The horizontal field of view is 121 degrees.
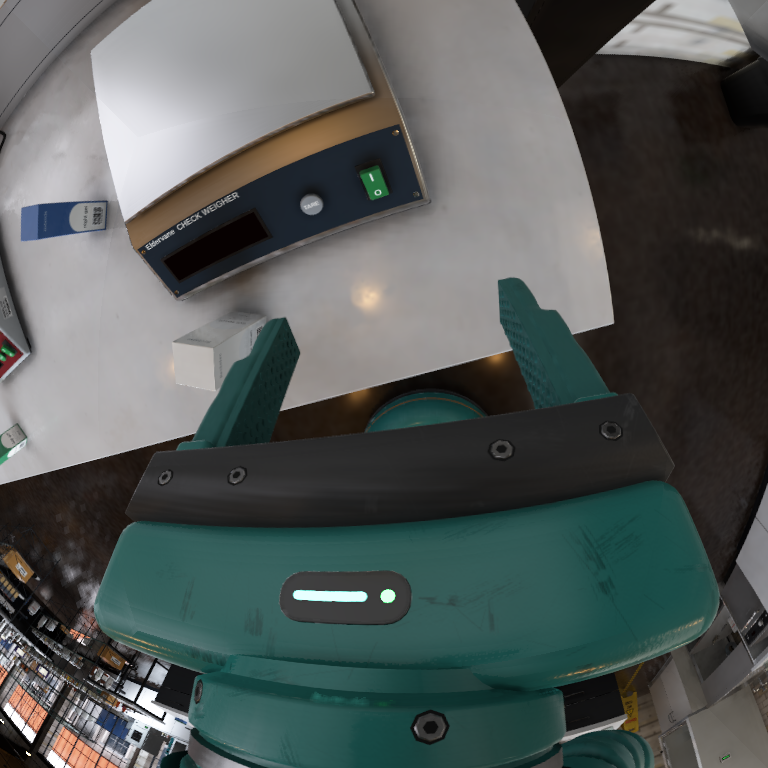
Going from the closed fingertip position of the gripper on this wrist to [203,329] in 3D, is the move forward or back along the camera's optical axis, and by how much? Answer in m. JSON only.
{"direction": "forward", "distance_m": 0.148}

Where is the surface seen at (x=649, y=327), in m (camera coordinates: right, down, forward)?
(1.062, -0.226, 1.179)

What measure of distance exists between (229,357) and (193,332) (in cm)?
4.2

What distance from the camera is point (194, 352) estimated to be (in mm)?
264

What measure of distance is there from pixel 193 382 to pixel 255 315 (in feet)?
0.359

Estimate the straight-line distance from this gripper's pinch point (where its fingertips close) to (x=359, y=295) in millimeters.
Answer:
205

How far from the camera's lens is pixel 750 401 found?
122.6 cm

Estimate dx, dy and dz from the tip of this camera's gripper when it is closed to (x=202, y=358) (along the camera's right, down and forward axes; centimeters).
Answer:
(-14.8, 0.8, 11.5)

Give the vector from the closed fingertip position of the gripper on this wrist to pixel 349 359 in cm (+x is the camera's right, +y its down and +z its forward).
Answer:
(-3.9, 0.3, 22.2)

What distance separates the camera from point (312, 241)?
312 mm

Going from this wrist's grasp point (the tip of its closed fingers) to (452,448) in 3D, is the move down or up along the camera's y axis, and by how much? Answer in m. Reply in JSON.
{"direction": "down", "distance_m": 0.039}

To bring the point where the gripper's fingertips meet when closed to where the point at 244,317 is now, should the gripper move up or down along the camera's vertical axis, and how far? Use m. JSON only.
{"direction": "up", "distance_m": 0.039}

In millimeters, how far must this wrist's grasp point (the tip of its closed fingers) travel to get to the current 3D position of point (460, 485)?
105

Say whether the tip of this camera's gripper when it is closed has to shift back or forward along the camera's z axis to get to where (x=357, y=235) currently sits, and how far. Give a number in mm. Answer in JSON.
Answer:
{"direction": "forward", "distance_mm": 172}

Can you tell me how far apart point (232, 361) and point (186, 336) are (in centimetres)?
4.7

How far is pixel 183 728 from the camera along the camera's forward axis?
12.203 feet

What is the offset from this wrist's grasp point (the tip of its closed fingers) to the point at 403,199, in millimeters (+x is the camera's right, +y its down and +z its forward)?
(13, -128, 132)

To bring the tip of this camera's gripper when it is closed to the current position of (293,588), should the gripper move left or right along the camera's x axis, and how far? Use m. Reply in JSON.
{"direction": "left", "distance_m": 0.017}

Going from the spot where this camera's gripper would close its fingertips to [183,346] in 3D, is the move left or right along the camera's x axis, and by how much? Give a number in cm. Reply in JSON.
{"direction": "left", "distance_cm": 16.5}

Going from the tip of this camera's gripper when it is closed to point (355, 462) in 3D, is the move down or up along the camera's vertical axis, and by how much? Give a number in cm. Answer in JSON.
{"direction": "down", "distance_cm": 4.2}
